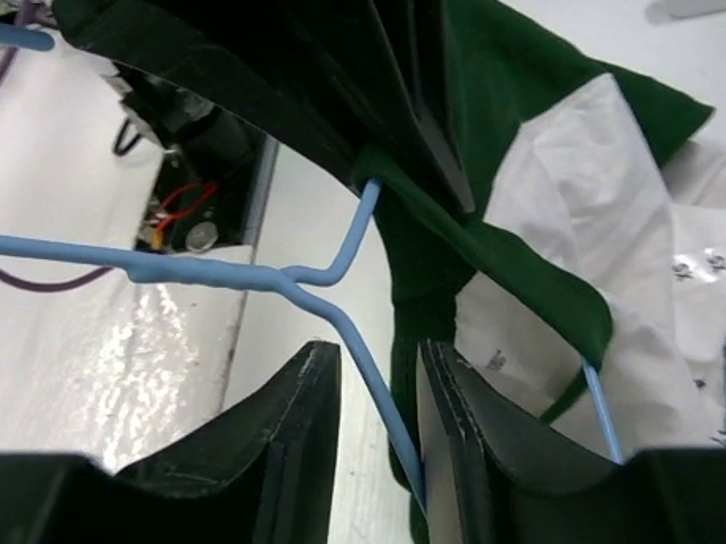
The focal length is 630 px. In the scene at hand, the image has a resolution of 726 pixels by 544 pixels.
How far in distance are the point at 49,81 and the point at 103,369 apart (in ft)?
1.512

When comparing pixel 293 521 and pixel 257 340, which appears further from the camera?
pixel 257 340

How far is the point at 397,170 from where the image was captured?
0.179 meters

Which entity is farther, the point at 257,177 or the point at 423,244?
the point at 257,177

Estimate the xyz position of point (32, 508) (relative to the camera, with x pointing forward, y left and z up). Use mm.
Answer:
(32, 17, -12)

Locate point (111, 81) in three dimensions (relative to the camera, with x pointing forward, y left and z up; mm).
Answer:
(476, 192, 145)

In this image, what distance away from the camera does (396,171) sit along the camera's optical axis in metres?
0.179

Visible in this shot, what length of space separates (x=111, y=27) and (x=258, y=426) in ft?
0.329

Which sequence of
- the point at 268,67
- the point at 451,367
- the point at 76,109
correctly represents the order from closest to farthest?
the point at 451,367
the point at 268,67
the point at 76,109

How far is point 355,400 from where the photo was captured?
0.421m

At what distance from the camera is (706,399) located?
1.078ft

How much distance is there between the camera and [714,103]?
0.444 meters

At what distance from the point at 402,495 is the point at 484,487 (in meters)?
0.339

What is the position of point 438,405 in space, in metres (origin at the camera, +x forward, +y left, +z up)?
(0.101, -0.012, -0.022)

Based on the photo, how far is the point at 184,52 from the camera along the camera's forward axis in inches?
5.99

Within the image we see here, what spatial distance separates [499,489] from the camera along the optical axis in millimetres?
59

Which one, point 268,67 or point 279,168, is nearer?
point 268,67

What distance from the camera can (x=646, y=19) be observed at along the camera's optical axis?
0.508 m

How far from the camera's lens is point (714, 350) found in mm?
329

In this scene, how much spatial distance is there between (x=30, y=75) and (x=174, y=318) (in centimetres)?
50.7

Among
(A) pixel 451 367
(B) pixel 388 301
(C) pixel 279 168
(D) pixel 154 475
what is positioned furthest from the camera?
(C) pixel 279 168

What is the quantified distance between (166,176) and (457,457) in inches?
22.77

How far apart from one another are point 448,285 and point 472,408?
0.122 metres
